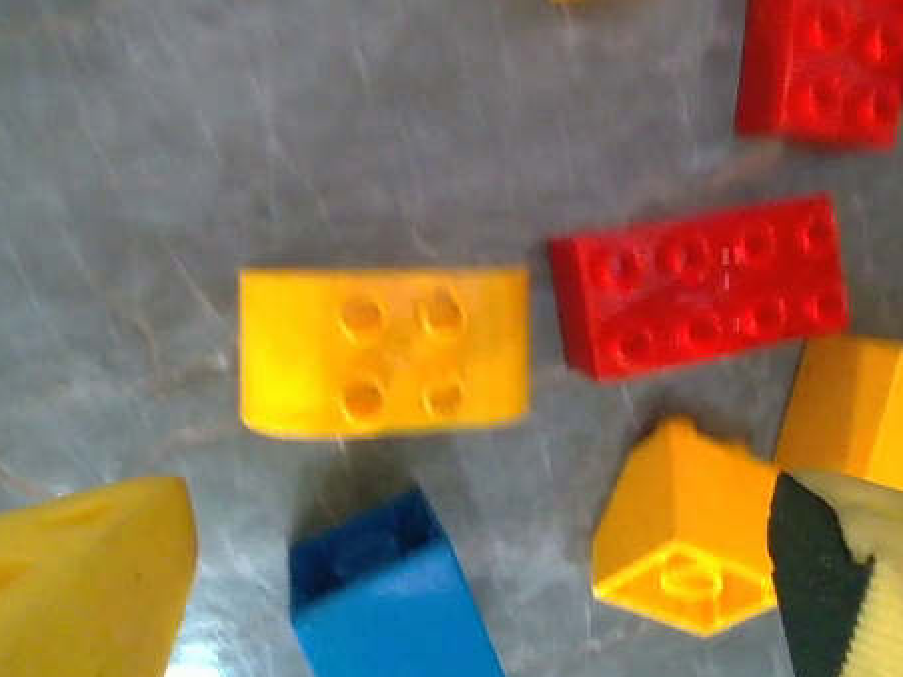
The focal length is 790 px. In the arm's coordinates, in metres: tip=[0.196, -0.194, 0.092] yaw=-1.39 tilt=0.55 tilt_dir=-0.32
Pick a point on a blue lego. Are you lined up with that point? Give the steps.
Blue lego: pixel (386, 622)
Going straight down, the gripper lands at: (388, 411)
Offset right in the picture ~ -0.004 m
Offset up in the picture ~ -0.036 m
Picture right, in the arm's axes = (cos(yaw), sin(yaw)) = (cos(-1.39), sin(-1.39)) = (0.180, -0.984)
Picture up, in the arm's axes = (-sin(yaw), cos(yaw)) = (0.984, 0.180)
Move = offset right * picture right + offset up * picture up = -0.004 * (0.180, -0.984) + (-0.036) * (0.984, 0.180) = (-0.036, -0.003) m
Target = tip + move = (0.196, -0.194) + (-0.036, -0.003) = (0.160, -0.197) m
Length of the move = sqrt((-0.036)**2 + (-0.003)**2) = 0.036 m
Lined up (within 0.02 m)? 0.036 >= 0.02, so no
